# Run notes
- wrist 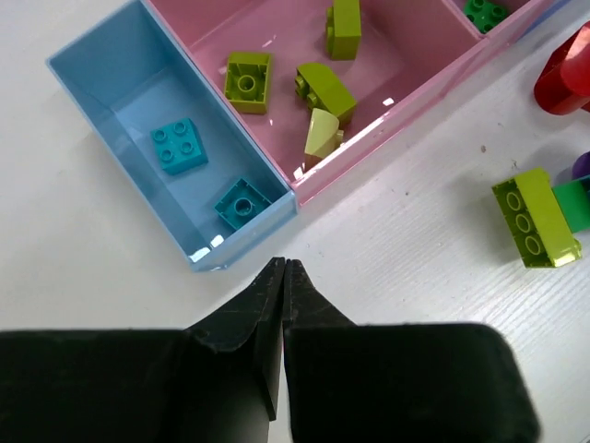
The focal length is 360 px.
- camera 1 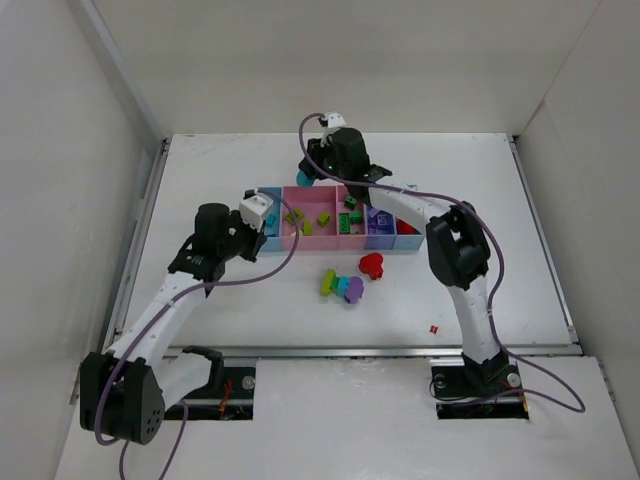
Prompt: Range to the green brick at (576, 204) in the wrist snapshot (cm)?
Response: 23.0

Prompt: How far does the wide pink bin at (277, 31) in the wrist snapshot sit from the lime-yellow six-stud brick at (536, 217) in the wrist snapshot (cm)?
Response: 23.9

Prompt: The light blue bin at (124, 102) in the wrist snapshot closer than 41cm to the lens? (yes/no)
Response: Yes

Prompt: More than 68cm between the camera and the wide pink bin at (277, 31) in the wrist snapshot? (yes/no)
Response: No

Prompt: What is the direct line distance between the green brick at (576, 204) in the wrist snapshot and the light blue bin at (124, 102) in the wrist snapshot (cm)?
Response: 33.7

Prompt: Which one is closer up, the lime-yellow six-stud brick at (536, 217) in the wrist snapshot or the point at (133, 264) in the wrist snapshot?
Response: lime-yellow six-stud brick at (536, 217) in the wrist snapshot

